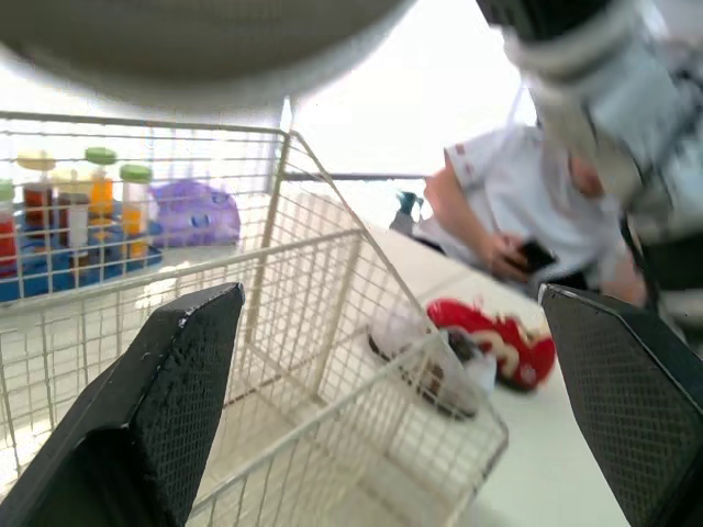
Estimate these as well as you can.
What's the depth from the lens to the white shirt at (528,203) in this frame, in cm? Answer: roughly 97.9 cm
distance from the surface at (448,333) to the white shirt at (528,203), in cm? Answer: roughly 64.9 cm
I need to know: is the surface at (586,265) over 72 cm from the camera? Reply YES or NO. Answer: YES
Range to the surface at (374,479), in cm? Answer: roughly 33.0 cm
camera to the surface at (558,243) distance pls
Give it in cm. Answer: roughly 98.1 cm
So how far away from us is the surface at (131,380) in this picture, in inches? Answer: roughly 2.4 in
